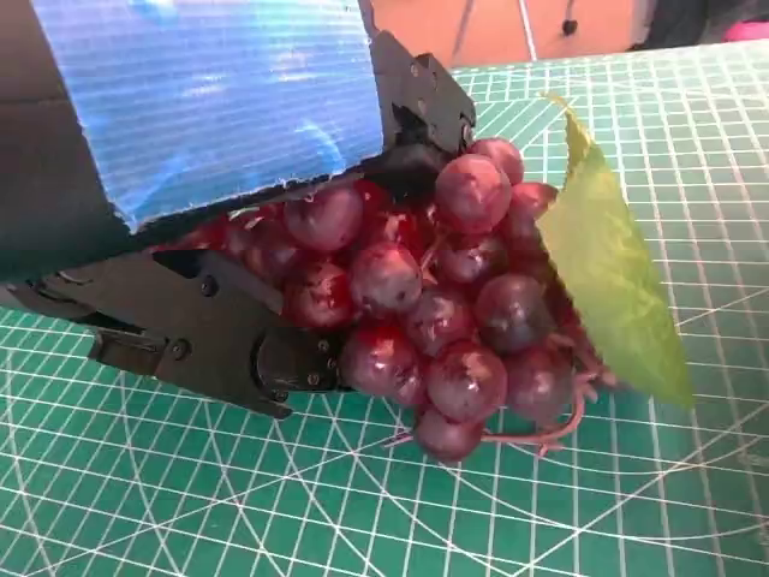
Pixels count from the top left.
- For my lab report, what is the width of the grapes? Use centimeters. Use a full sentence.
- From the image, the width of the grapes is estimated at 1.5 cm.
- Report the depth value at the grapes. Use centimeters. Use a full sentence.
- The distance from the camera to the grapes is 10.9 cm.
